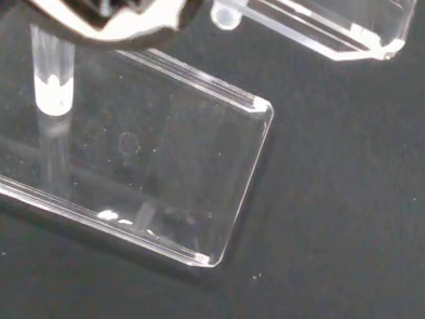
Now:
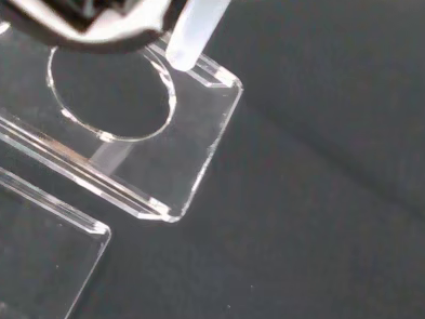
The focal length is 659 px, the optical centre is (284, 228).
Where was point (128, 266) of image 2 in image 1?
[298, 148]
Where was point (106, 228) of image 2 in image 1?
[267, 105]
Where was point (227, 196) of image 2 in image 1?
[407, 50]
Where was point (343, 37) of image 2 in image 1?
out of view
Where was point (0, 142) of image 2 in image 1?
hidden
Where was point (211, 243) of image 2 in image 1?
[393, 112]
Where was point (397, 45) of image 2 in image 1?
out of view
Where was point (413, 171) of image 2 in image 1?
out of view
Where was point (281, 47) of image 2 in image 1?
out of view
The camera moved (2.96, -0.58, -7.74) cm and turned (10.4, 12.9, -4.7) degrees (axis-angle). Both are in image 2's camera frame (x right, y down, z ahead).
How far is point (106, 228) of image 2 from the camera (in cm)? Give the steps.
In image 1: (267, 105)
Lens distortion: small
Without the rotation = (267, 105) rotated by (-10.4, -12.9, 4.7) degrees = (122, 217)
Disparity in x = 122 − 106 = 16 px
Pixels from centre = 122 − 284 = -162 px
Depth = (focal length × move right − pixels from centre × move ahead) / disparity = (659 × 2.96 − (-162) × (-7.74)) / 16 = (1950.64 − 1253.88) / 16 = 696.76 / 16 = 43.5 cm
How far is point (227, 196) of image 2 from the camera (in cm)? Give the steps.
In image 1: (407, 50)
Lens distortion: small
Without the rotation = (407, 50) rotated by (-10.4, -12.9, 4.7) degrees = (264, 180)
Disparity in x = 264 − 227 = 37 px
Pixels from centre = 264 − 284 = -20 px
Depth = (focal length × move right − pixels from centre × move ahead) / disparity = (659 × 2.96 − (-20) × (-7.74)) / 37 = (1950.64 − 154.8) / 37 = 1795.84 / 37 = 48.5 cm
